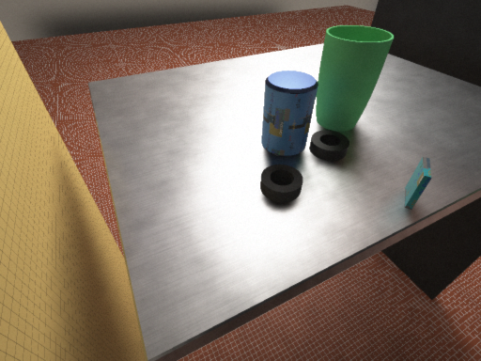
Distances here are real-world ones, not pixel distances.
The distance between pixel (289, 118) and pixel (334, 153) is 3.6 in.
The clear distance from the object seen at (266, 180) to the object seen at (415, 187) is 5.2 in.
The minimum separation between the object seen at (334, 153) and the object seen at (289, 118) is 0.2 in.
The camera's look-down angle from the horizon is 42°.
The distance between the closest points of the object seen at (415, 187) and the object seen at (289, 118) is 5.9 in.
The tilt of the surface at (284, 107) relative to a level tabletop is 90°.
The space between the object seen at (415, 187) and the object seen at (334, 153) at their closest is 3.7 in.
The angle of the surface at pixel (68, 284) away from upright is 0°.
